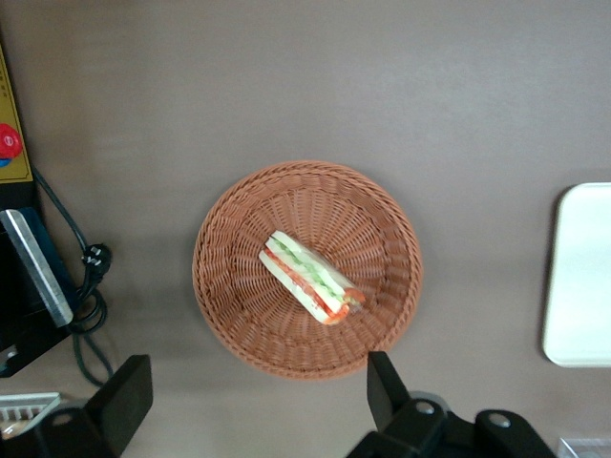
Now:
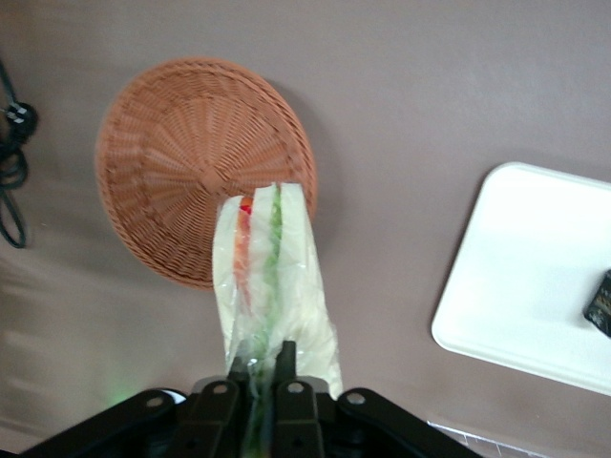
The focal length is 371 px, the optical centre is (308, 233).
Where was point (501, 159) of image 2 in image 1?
[569, 183]
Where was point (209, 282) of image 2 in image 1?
[326, 370]
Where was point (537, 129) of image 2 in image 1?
[592, 149]
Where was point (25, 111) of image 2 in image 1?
[100, 251]
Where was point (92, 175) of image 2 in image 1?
[175, 294]
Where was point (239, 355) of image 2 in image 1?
on the gripper
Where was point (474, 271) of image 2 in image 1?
[568, 286]
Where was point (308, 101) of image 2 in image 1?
[382, 174]
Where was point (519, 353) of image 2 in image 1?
out of view
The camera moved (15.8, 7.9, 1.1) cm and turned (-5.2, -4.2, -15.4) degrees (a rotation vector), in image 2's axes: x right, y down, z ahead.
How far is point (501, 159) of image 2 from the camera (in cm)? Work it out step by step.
Same point in image 1: (569, 183)
Lens distortion: small
Without the rotation = (569, 183) rotated by (5.2, 4.2, 15.4) degrees = (623, 225)
Disparity in x = 623 - 501 = 122 px
Pixels from centre = 623 - 308 = 315 px
Depth = (focal length * move right - pixels from centre * move ahead) / disparity = (371 * 15.8 - 315 * 1.1) / 122 = (5861.8 - 346.5) / 122 = 5515.3 / 122 = 45.2 cm
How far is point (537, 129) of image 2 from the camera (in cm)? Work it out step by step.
Same point in image 1: (592, 149)
Lens distortion: small
Without the rotation = (592, 149) rotated by (5.2, 4.2, 15.4) degrees = (661, 196)
Disparity in x = 661 - 537 = 124 px
Pixels from centre = 661 - 308 = 353 px
Depth = (focal length * move right - pixels from centre * move ahead) / disparity = (371 * 15.8 - 353 * 1.1) / 124 = (5861.8 - 388.3) / 124 = 5473.5 / 124 = 44.1 cm
